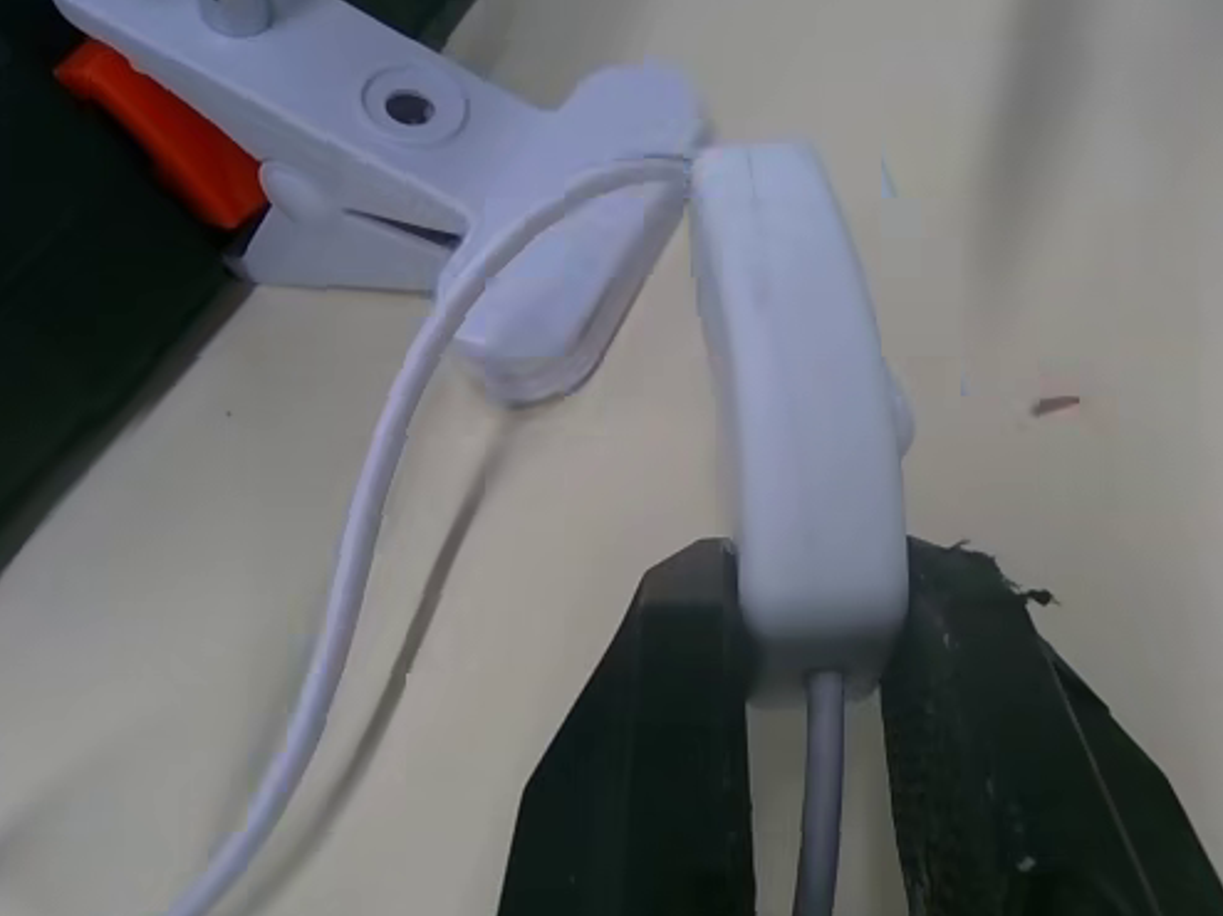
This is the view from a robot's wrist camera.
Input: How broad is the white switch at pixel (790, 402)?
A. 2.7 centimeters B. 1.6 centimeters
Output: B
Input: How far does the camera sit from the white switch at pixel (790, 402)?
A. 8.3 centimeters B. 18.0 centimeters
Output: A
